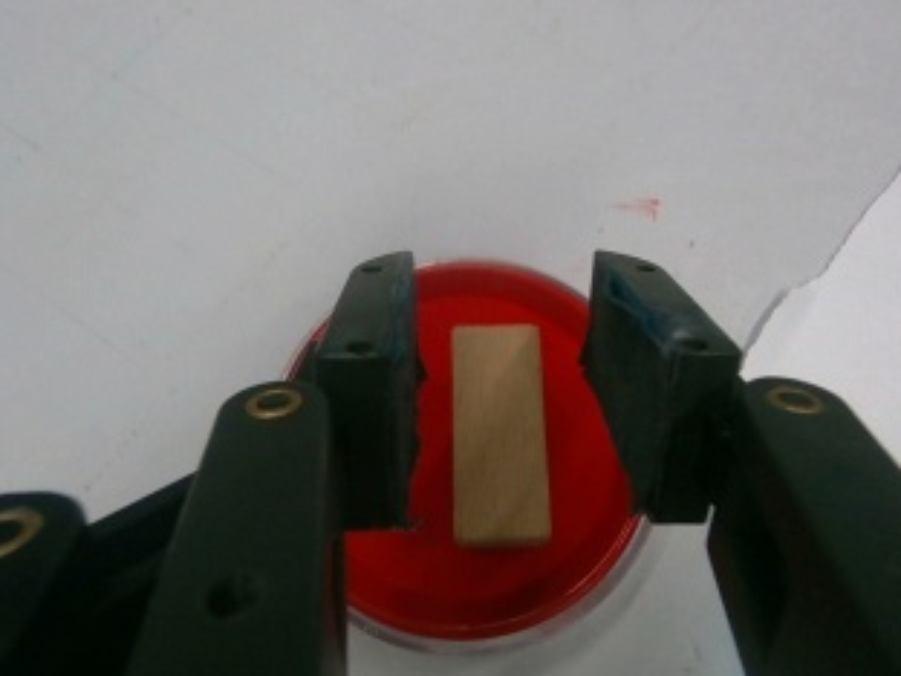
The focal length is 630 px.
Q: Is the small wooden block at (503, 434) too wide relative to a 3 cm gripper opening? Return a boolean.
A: False
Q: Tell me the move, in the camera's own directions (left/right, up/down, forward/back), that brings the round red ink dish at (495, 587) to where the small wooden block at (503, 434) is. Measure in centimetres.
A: Right 0.1 cm, up 3.0 cm, back 1.5 cm.
